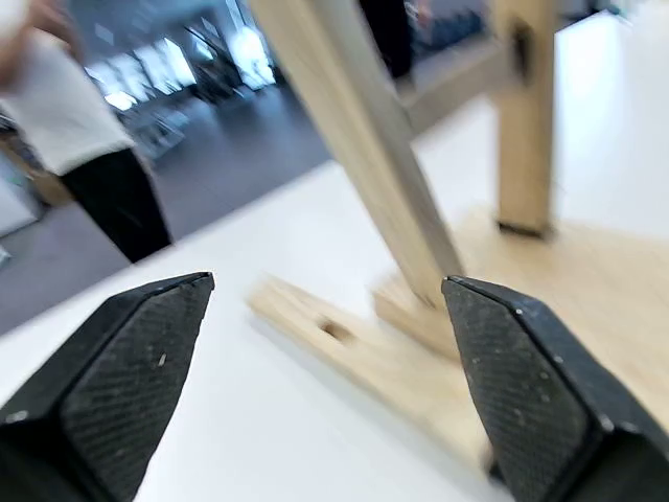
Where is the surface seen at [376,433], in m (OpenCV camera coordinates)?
(0.024, 0.096, 0.183)

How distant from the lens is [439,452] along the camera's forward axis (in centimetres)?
16.5

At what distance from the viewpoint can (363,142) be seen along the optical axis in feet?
0.445

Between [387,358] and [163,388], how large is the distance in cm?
14.3

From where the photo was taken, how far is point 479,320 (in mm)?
77

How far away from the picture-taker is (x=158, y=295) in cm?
7.2

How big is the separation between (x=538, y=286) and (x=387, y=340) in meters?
0.102

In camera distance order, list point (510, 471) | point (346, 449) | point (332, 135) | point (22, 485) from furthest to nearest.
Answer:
point (346, 449)
point (332, 135)
point (510, 471)
point (22, 485)

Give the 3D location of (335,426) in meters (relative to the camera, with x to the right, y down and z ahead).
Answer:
(0.000, 0.097, 0.193)

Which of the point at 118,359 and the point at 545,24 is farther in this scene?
the point at 545,24

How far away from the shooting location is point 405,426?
7.14 inches

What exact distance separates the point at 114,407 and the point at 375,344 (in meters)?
0.164

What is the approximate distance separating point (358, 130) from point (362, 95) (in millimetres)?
14

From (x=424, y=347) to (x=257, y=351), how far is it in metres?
0.136

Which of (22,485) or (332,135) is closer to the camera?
(22,485)

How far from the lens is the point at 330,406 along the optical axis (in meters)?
0.204

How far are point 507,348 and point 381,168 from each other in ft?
0.320

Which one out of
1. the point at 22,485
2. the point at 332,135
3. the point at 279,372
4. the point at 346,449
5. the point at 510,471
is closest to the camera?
the point at 22,485

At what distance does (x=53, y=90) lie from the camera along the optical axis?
85.6 centimetres

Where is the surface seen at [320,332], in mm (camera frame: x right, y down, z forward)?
(-10, 47, 227)

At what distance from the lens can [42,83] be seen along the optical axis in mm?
845

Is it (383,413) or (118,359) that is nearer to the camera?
(118,359)

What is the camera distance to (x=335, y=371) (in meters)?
0.224
